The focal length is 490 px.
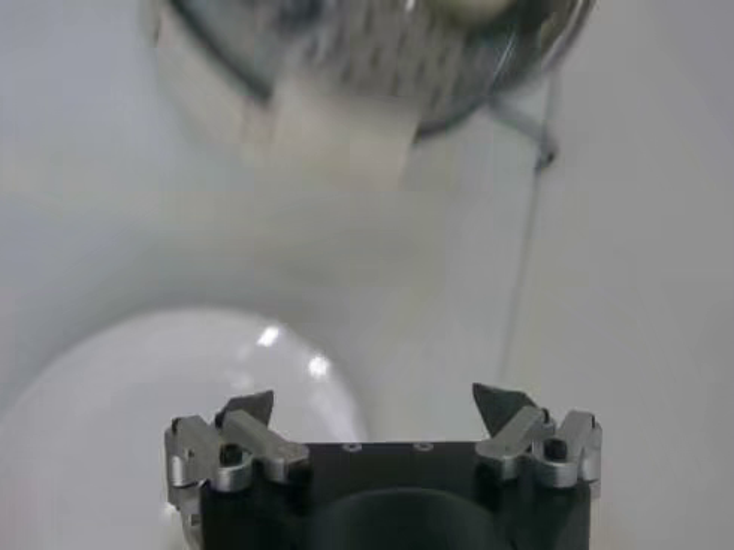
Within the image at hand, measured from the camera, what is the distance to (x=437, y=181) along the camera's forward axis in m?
0.525

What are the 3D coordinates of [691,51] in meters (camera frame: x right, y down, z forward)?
(0.446, -0.307, 0.689)

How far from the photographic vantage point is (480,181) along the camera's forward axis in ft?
1.797

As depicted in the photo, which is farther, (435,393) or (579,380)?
(579,380)

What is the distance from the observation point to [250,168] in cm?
44.5

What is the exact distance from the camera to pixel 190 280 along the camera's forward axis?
42.3 cm

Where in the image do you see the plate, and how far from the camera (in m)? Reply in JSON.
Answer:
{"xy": [68, 435], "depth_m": 0.375}

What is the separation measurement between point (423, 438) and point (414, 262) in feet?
0.607

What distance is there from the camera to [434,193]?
523mm

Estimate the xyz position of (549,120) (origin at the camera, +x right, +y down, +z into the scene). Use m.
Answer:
(0.215, -0.182, 0.588)

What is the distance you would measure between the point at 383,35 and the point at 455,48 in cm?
5.2

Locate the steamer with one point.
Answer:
(365, 62)

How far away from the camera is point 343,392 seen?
458 mm

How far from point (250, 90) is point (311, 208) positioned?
0.596 ft

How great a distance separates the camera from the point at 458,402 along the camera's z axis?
532mm

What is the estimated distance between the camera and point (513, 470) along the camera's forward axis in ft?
0.503

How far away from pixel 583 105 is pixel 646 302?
267mm

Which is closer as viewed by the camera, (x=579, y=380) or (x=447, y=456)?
(x=447, y=456)

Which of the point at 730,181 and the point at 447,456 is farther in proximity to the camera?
the point at 730,181
